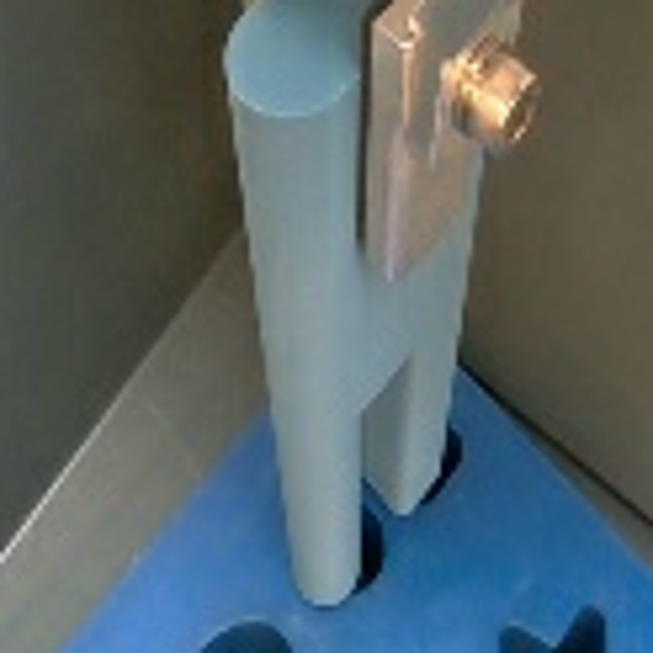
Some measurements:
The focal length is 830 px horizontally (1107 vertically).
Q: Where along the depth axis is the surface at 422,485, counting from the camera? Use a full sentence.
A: Relative to the camera, the surface at 422,485 sits at a depth of 23.7 cm.
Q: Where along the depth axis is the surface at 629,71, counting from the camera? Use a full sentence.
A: Relative to the camera, the surface at 629,71 sits at a depth of 27.6 cm.
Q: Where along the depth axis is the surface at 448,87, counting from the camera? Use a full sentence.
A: Relative to the camera, the surface at 448,87 sits at a depth of 11.7 cm.
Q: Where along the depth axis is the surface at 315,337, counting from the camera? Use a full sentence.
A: Relative to the camera, the surface at 315,337 sits at a depth of 14.8 cm.
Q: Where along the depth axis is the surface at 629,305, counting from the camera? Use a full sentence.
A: Relative to the camera, the surface at 629,305 sits at a depth of 29.0 cm.
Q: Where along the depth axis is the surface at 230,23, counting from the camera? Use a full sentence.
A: Relative to the camera, the surface at 230,23 sits at a depth of 31.0 cm.
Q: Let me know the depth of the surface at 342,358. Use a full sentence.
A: Measured from the camera, the surface at 342,358 is 15.6 cm away.
